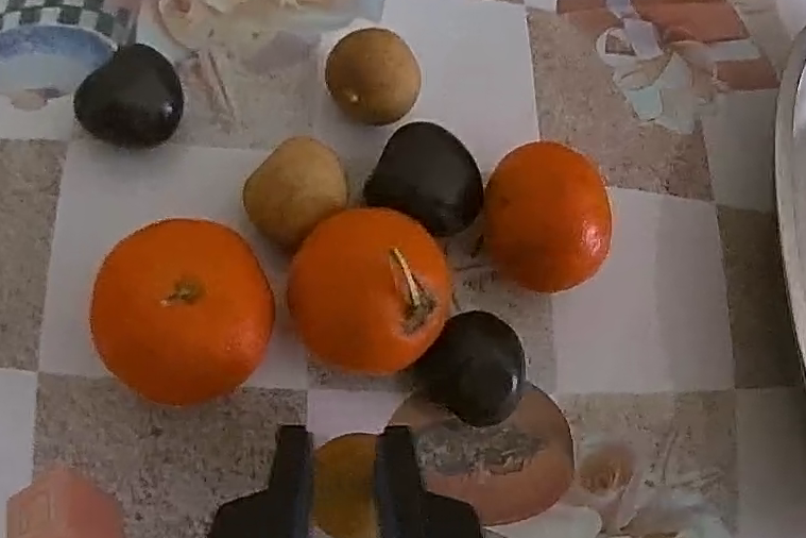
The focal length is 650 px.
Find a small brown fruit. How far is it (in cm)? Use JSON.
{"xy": [295, 191], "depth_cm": 14.4}
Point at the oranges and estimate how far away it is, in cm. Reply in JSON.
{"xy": [181, 309], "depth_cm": 12.3}
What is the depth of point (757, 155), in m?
0.20
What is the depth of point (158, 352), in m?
0.12
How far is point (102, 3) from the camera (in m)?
0.17
